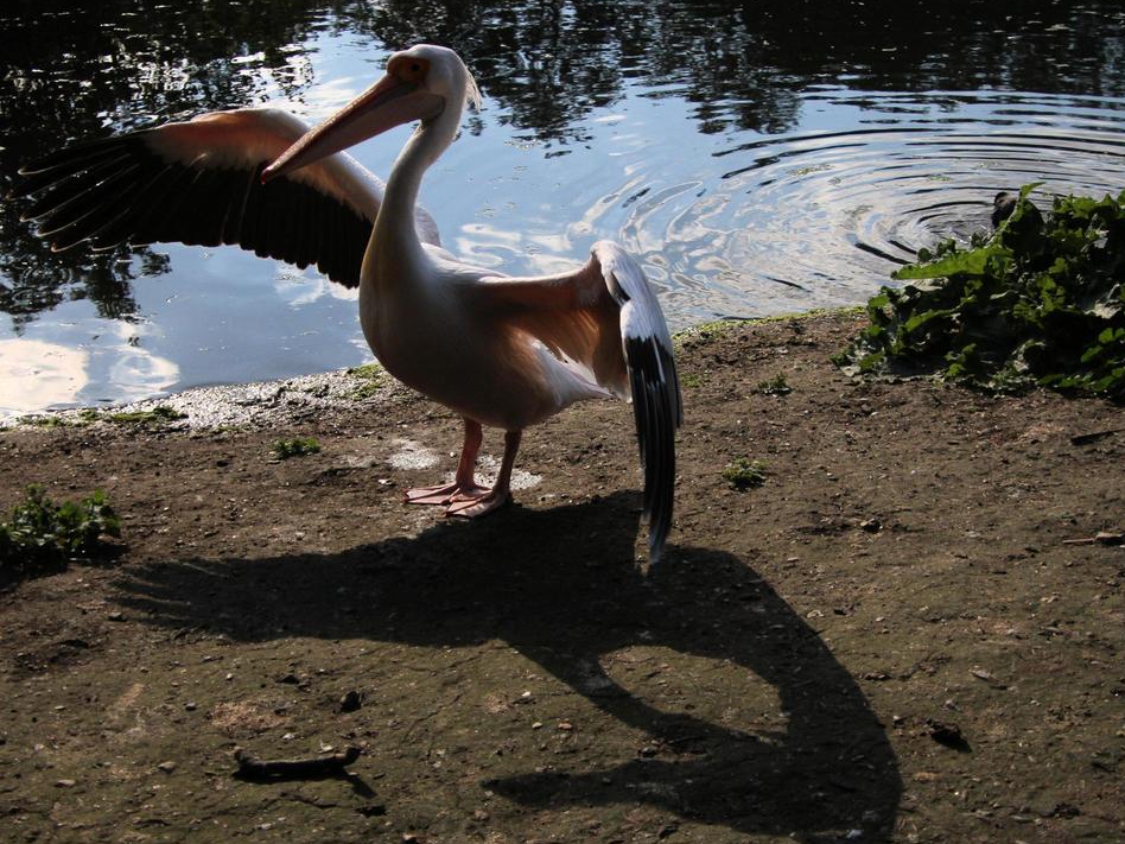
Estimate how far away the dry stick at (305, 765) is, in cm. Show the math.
Edges: (234, 762), (359, 757)
Actual span ~ 28.7 cm
Span in pixels = sqrt((359 - 234)**2 + (762 - 757)**2) = 125 px
Focal length ~ 1500 px
Distance = focal length * actual span / span in pixels = 1500 * 28.7 / 125 = 344.4 cm
